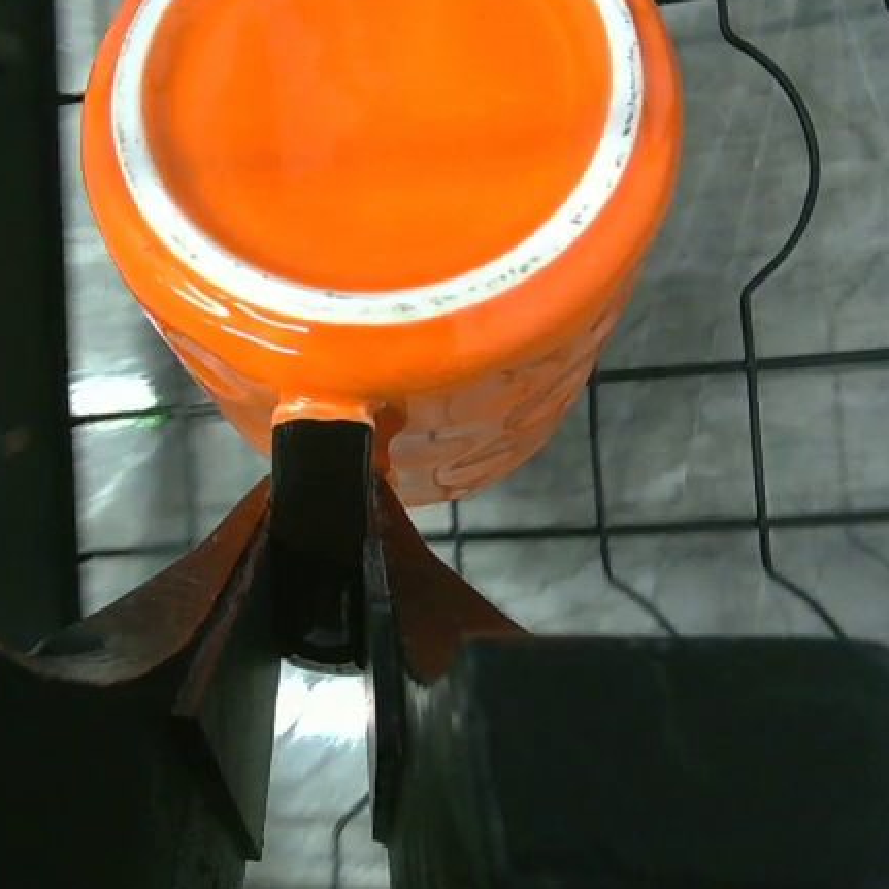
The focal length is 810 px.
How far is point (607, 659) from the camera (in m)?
0.03
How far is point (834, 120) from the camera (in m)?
0.21
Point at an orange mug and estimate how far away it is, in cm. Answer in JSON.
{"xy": [384, 128], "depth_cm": 11.0}
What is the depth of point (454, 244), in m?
0.10
